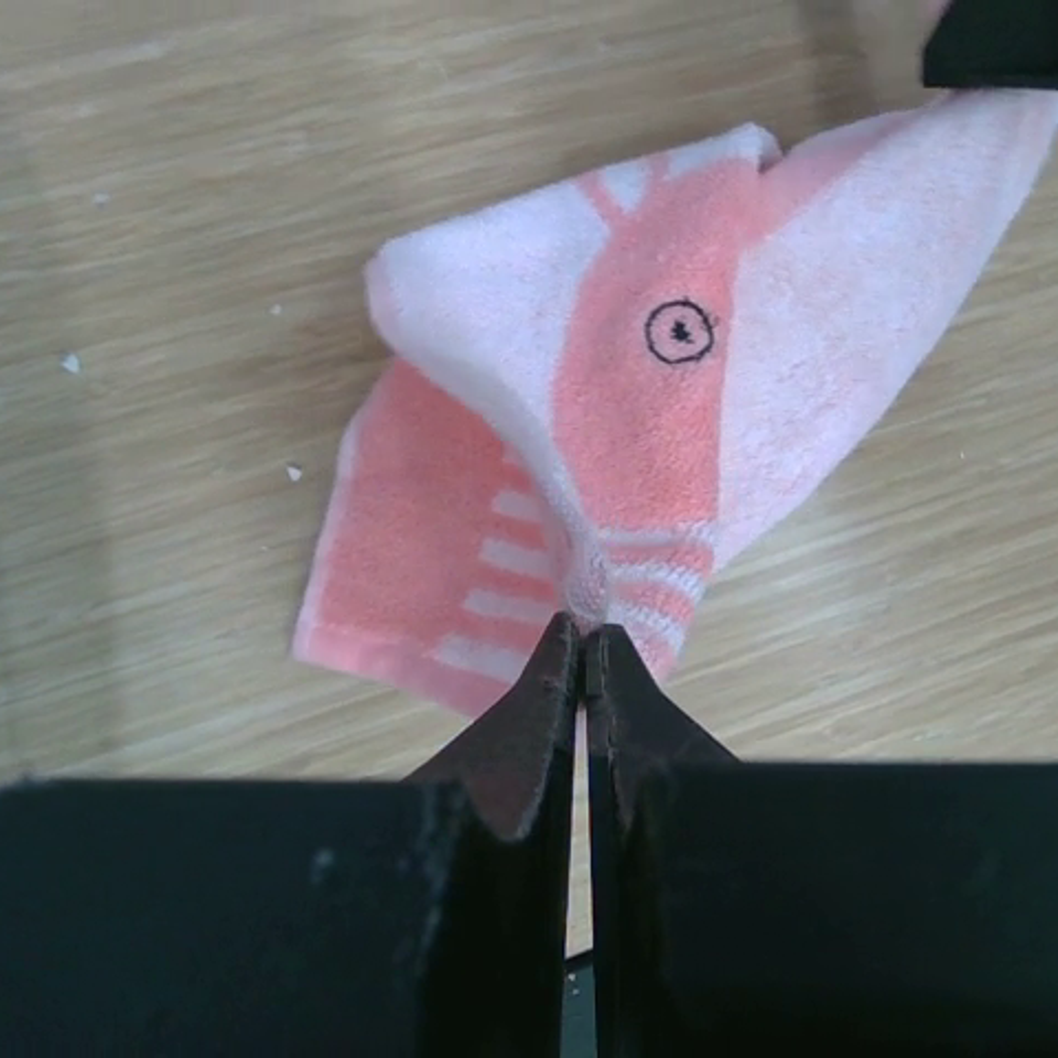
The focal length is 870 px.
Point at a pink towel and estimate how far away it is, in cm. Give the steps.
Pixel: (646, 347)
Edge pixels: (484, 210), (815, 488)
Size in the image = sqrt((815 - 484)**2 + (488 - 210)**2) = 432 px
Real size ~ 13.1 cm
Distance = focal length * real size / size in the image = 870 * 13.1 / 432 = 26.4 cm
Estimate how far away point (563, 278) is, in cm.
25.0
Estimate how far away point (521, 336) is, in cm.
24.6
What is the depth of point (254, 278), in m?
0.282
